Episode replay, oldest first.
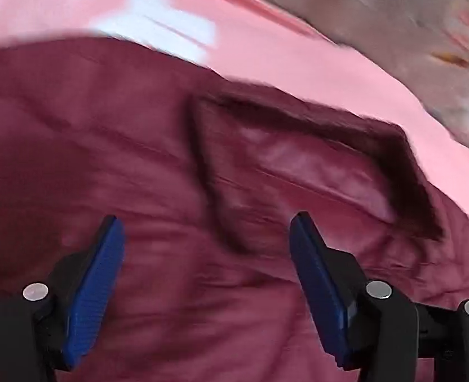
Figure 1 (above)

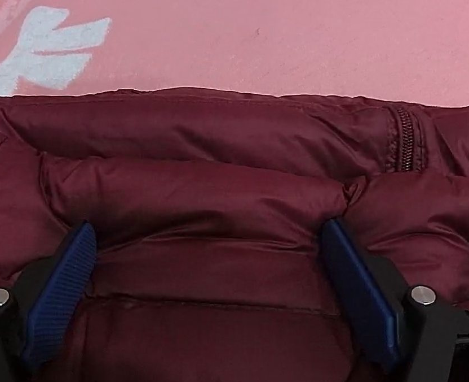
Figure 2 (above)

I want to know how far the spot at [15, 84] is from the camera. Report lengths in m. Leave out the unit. 0.19
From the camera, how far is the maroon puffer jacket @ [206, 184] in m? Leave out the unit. 0.11
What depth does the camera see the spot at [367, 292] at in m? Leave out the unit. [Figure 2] 0.08
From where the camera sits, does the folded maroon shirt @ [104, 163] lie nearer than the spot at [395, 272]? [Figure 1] Yes.
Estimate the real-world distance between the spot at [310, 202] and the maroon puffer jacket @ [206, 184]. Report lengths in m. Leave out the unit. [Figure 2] 0.04
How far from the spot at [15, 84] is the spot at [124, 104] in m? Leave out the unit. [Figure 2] 0.13
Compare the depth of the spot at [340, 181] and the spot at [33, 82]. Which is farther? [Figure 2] spot at [33, 82]
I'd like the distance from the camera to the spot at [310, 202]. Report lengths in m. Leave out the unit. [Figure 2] 0.12
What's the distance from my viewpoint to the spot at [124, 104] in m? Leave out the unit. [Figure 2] 0.13
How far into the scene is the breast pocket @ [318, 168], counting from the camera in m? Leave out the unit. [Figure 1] 0.27
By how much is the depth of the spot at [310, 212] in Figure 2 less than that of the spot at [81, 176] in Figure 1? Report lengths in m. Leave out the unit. 0.06
